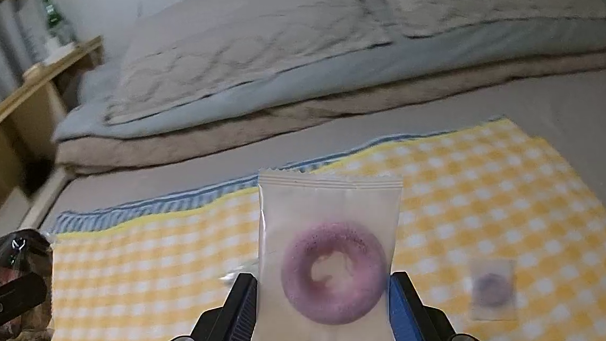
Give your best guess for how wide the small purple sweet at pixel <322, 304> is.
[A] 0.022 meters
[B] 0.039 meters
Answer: [B]
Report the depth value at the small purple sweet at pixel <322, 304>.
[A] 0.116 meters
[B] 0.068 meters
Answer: [A]
